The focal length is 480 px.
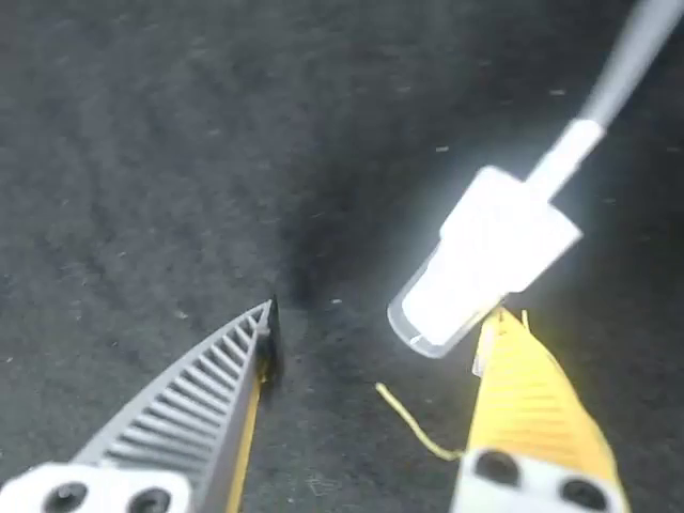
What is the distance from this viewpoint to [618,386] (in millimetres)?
124

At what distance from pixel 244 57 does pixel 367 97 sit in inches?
1.19

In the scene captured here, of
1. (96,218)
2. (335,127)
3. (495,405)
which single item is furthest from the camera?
(96,218)

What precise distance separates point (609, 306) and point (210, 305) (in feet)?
0.341

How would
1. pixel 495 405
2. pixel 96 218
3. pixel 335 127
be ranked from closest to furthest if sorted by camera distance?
pixel 495 405 → pixel 335 127 → pixel 96 218

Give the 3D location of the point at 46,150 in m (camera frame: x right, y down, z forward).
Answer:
(-0.077, -0.027, 0.133)

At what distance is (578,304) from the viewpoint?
11.9 centimetres

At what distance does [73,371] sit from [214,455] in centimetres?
10.0

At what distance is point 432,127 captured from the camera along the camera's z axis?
11.1 centimetres

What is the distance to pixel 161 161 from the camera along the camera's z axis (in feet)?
0.417

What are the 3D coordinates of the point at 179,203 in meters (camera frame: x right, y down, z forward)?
(-0.040, -0.013, 0.130)

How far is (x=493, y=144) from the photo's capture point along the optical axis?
0.110 m

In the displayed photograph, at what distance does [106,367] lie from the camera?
15.6 centimetres

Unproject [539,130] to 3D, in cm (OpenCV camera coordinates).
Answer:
(4.6, -2.6, 10.7)

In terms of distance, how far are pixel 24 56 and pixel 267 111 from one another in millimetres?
67

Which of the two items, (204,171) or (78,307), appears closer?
(204,171)

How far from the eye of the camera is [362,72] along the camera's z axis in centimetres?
11.0

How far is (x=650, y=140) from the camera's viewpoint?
0.342 ft

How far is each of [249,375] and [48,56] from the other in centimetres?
9.6

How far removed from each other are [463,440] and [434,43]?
105 millimetres

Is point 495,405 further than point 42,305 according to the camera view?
No

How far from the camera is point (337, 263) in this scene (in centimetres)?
12.7
